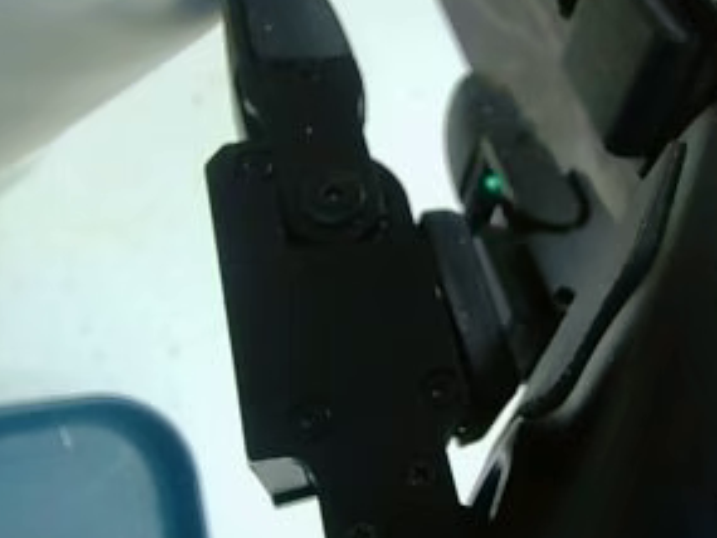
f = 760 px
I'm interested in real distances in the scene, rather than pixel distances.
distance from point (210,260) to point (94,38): 21.7 centimeters
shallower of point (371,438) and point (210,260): point (371,438)
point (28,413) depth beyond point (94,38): 13.4 centimeters
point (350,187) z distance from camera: 8.7 centimeters
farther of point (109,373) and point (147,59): point (109,373)
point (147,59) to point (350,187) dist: 4.9 centimeters
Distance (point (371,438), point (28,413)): 19.5 centimeters
